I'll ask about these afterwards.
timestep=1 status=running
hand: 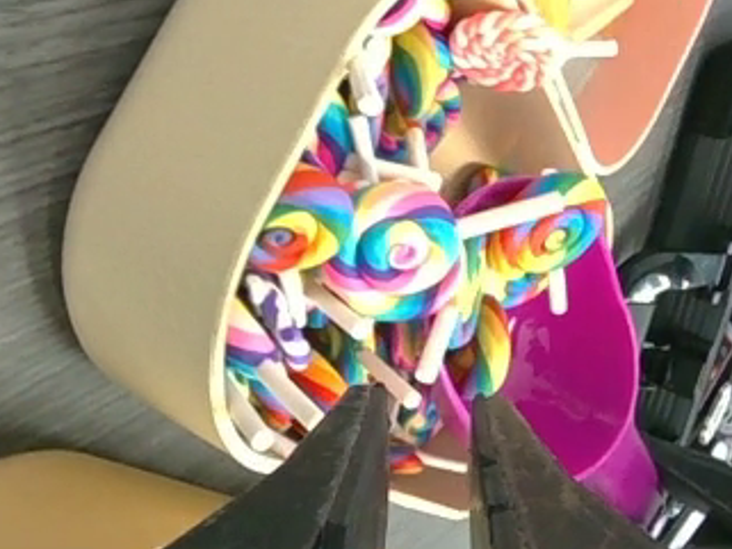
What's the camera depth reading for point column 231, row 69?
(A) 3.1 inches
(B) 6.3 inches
(B)
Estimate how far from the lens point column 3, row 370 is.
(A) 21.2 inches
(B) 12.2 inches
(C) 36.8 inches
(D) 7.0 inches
(D)
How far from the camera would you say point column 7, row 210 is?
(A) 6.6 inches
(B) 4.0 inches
(A)
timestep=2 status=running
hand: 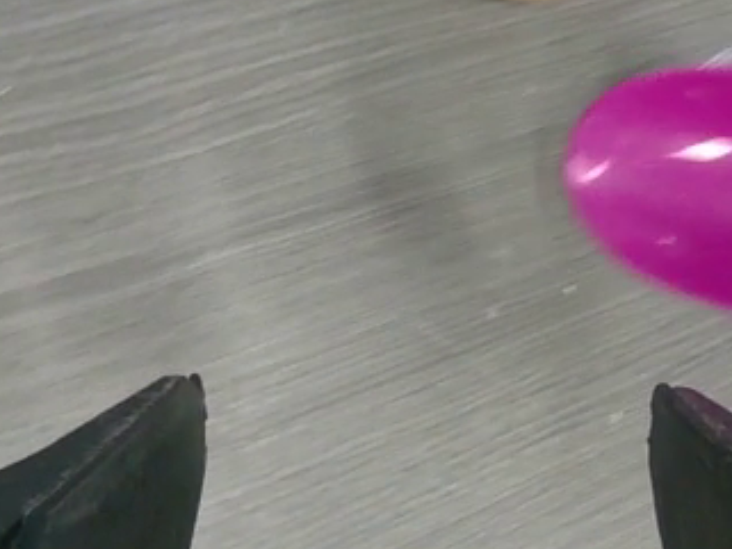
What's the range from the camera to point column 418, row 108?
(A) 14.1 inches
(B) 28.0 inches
(A)
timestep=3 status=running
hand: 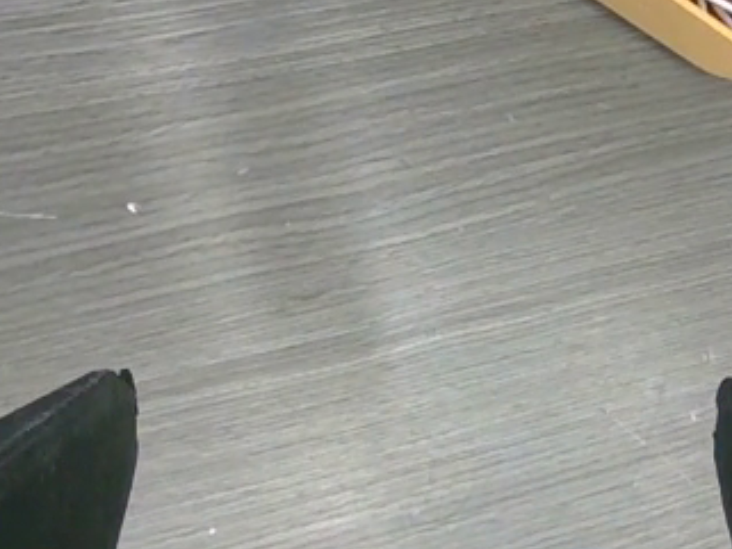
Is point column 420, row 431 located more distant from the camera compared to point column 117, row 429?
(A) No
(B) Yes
(B)
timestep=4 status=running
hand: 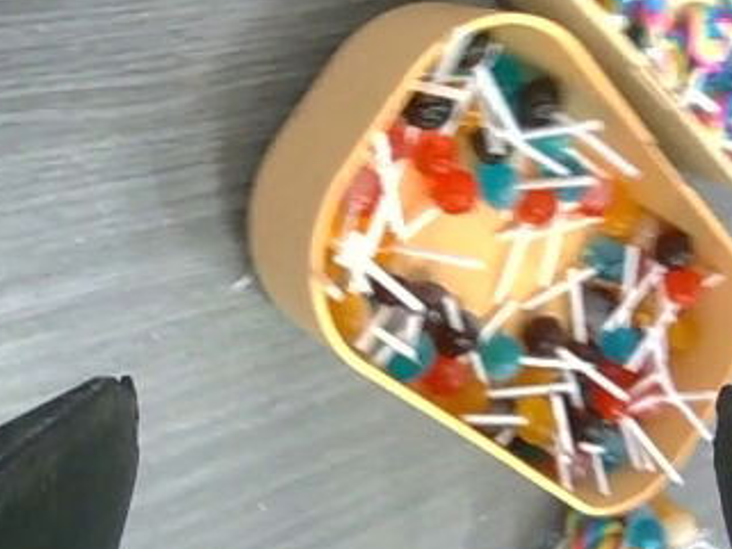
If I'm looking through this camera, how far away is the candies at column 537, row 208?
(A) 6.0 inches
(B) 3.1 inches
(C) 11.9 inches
(C)
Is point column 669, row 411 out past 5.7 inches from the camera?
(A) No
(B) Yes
(B)
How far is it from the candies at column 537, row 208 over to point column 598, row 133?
1.2 inches
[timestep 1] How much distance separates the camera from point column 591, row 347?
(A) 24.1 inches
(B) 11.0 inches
(B)
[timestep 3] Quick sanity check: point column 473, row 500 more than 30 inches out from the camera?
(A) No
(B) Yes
(A)
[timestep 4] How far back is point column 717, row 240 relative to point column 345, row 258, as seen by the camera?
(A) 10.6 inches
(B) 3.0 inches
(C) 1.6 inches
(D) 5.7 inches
(B)
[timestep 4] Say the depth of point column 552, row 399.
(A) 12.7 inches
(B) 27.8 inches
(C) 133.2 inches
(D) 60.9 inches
(A)
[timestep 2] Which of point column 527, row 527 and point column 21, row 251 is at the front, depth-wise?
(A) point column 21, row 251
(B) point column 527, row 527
(A)
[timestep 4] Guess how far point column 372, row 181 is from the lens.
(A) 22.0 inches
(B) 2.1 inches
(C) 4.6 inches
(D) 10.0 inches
(D)
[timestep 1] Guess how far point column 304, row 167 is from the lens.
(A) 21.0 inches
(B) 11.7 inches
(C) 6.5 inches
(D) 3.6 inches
(C)
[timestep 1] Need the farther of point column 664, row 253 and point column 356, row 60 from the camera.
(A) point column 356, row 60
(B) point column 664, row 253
(B)
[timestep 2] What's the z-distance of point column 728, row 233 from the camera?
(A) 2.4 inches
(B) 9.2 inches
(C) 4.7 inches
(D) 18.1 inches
(B)
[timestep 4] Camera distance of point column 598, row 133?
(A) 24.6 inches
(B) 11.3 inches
(B)
